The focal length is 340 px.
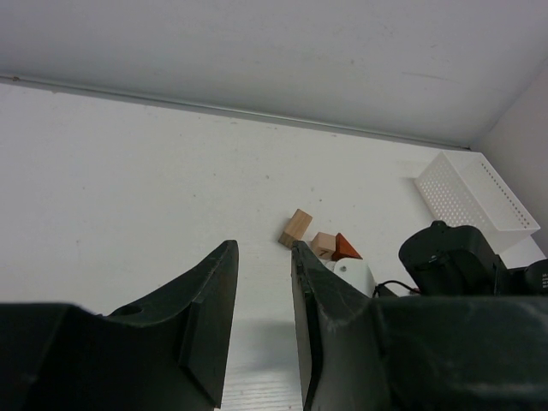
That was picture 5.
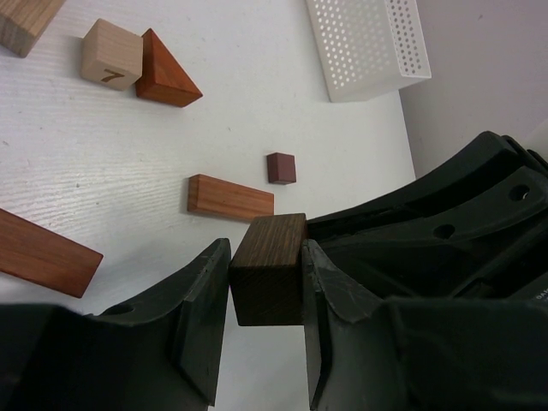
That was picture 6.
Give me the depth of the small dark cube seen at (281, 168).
about 34.4 centimetres

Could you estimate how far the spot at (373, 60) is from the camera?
about 40.2 centimetres

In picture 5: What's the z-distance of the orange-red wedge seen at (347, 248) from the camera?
about 52.9 centimetres

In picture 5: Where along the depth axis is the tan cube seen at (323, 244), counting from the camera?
about 51.9 centimetres

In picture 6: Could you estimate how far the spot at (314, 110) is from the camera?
about 42.4 centimetres

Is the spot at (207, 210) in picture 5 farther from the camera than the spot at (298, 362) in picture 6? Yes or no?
yes

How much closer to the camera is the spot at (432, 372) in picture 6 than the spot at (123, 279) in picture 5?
39.7 centimetres

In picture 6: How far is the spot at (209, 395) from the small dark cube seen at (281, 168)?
about 26.2 centimetres

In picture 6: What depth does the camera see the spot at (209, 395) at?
about 10.4 centimetres

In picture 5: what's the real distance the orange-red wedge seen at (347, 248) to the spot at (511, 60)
about 66.3 centimetres

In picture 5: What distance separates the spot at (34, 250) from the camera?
about 41.6 centimetres

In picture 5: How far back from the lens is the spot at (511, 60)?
about 78.5 centimetres

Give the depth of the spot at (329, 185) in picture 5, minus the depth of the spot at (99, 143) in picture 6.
41.9 centimetres

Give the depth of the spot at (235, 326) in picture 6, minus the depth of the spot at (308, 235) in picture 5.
-26.5 centimetres

